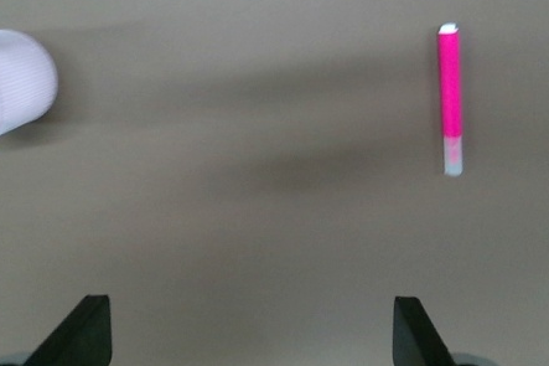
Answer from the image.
> How far apart are the fingertips and the pink marker located at (449,32)? No need to be exact. Spell it out.
Thirty-one centimetres.
